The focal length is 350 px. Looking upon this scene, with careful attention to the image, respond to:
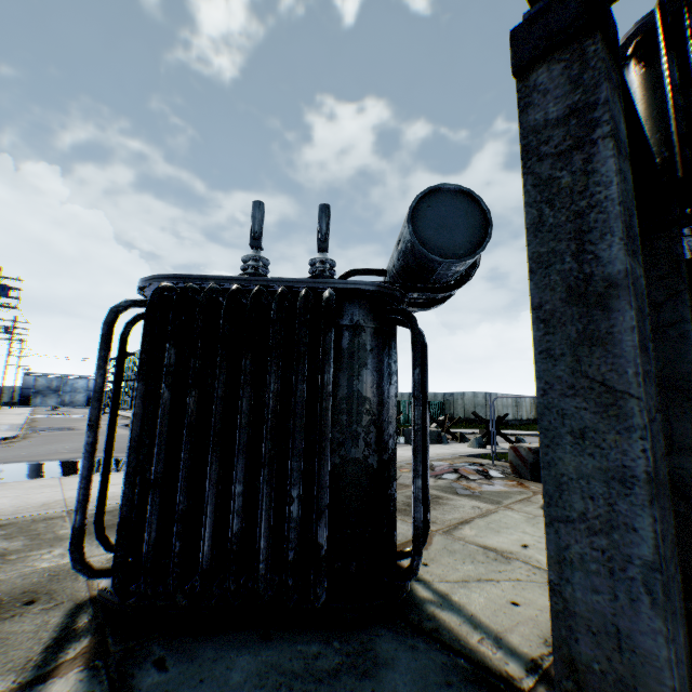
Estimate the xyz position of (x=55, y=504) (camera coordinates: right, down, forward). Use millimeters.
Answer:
(-4880, 2663, 5816)

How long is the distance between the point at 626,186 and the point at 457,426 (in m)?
34.1

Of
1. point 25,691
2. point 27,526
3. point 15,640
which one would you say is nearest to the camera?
point 25,691

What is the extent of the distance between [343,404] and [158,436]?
1.53 metres

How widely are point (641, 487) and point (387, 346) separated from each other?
257cm

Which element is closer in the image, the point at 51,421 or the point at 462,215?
the point at 462,215

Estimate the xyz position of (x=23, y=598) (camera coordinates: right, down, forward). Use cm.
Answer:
(-289, 226, 310)

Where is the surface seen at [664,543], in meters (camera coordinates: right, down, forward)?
(0.97, 0.60, 1.06)

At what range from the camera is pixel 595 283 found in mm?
1198

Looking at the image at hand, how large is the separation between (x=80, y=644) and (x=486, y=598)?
3.38m

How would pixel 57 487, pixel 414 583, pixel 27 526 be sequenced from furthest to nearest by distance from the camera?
1. pixel 57 487
2. pixel 27 526
3. pixel 414 583

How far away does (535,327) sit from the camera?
1.33m

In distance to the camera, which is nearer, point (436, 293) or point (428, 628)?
point (428, 628)

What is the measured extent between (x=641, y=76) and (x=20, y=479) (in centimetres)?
1390

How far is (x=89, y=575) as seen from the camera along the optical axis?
2.92 metres

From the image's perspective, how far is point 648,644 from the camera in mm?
987

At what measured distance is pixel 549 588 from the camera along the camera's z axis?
1.18m

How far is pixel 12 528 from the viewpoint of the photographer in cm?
473

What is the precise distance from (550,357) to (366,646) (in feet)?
8.71

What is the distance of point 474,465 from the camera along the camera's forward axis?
35.7 ft

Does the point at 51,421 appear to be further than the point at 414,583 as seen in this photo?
Yes

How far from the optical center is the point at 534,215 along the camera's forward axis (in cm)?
139

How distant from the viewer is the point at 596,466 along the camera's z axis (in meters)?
1.13
